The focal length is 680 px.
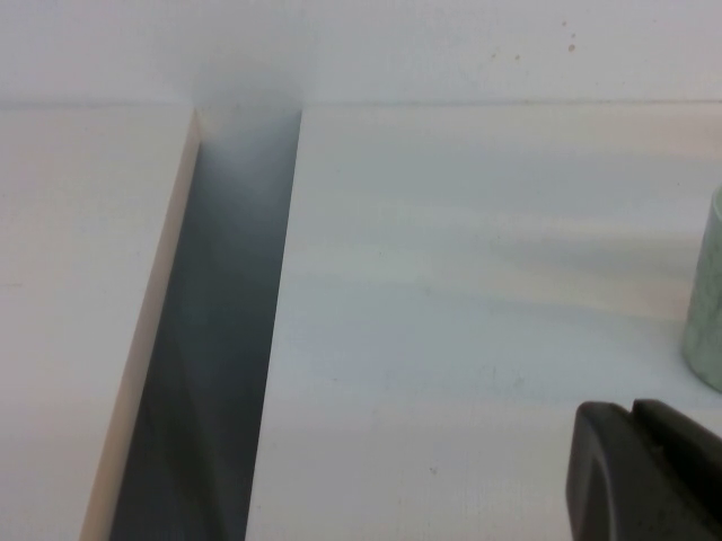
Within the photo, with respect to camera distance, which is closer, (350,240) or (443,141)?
(350,240)

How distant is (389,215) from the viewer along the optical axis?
1.631 feet

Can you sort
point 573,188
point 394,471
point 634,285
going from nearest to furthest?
point 394,471
point 634,285
point 573,188

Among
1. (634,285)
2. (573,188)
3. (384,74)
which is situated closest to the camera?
(634,285)

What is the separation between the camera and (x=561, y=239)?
0.471 meters

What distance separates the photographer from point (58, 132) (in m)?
0.610

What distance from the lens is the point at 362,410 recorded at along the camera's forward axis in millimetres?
356

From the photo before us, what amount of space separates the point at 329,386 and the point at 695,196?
326mm

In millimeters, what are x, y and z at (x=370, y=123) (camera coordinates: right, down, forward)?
(12, -140, 611)

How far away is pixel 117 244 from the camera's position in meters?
0.483

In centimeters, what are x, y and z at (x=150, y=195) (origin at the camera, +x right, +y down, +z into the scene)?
(-16.1, -6.6, 53.3)

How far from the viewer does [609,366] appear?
0.378 meters

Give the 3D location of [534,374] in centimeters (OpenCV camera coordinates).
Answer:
(9.7, 5.2, 37.5)

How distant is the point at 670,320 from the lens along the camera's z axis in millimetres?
407

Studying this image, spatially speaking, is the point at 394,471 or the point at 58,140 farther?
the point at 58,140

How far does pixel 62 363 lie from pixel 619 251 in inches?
14.05

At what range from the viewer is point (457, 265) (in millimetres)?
451

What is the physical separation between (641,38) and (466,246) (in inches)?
10.81

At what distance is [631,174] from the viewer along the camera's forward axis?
539 millimetres

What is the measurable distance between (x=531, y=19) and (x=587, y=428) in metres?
0.545

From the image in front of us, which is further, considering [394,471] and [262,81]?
[262,81]

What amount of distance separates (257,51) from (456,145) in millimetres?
199

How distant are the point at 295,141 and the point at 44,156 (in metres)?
0.223
